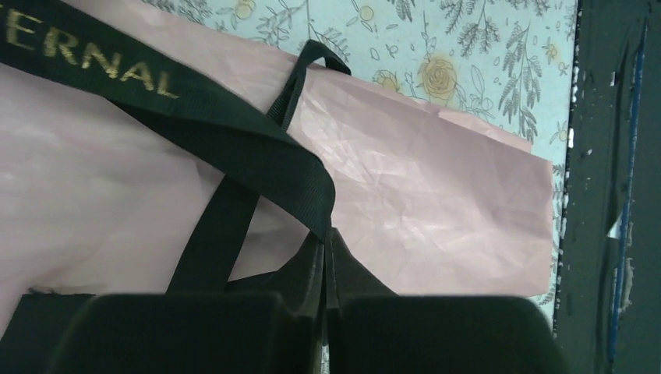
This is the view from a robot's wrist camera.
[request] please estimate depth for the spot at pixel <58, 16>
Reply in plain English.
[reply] From the lens, the spot at pixel <58, 16> is about 12.0 centimetres away.
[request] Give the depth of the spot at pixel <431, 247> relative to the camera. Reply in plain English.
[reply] The spot at pixel <431, 247> lies at roughly 17.2 centimetres from the camera.
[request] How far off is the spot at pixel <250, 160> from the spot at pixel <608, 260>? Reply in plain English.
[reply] distance from the spot at pixel <608, 260> to the spot at pixel <250, 160> is roughly 30.8 centimetres
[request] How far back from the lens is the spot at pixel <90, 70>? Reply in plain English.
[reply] The depth of the spot at pixel <90, 70> is 12.6 centimetres.
